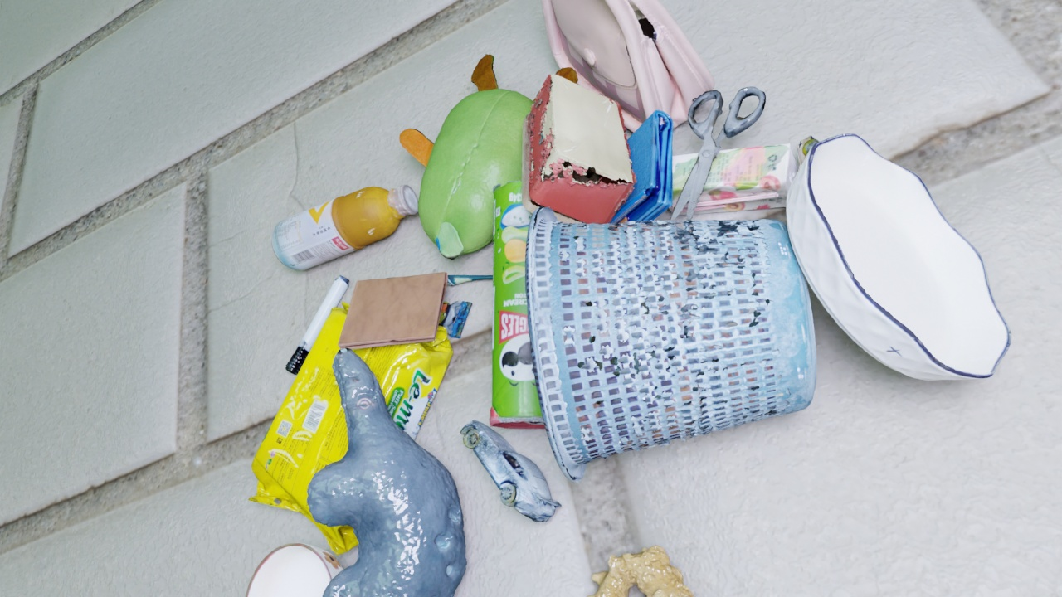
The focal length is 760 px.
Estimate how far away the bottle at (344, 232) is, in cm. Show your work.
Opposite edges: (275, 254), (417, 195)
True span parallel to the image plane ~ 18.6 cm
Span in pixels = sqrt((417 - 275)**2 + (254 - 195)**2) = 154 px
Depth = focal length * true span / span in pixels = 760 * 18.6 / 154 = 91.8 cm
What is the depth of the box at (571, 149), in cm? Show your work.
Opposite edges: (578, 84), (578, 221)
True span parallel to the image plane ~ 13.0 cm
Span in pixels = 221 - 84 = 137 px
Depth = focal length * true span / span in pixels = 760 * 13.0 / 137 = 72.1 cm
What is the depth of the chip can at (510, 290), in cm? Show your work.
Opposite edges: (517, 182), (515, 428)
True span parallel to the image plane ~ 23.6 cm
Span in pixels = sqrt((517 - 515)**2 + (428 - 182)**2) = 246 px
Depth = focal length * true span / span in pixels = 760 * 23.6 / 246 = 72.9 cm
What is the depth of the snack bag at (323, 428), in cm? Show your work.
Opposite edges: (444, 327), (327, 543)
True span parallel to the image plane ~ 26.0 cm
Span in pixels = sqrt((444 - 327)**2 + (543 - 327)**2) = 246 px
Depth = focal length * true span / span in pixels = 760 * 26.0 / 246 = 80.3 cm
